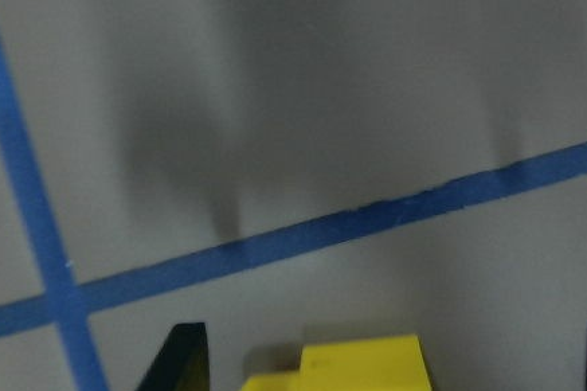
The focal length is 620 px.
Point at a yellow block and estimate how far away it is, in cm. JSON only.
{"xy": [359, 383], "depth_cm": 17.3}
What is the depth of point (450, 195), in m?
0.18
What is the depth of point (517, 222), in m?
0.18
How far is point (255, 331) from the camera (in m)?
0.18
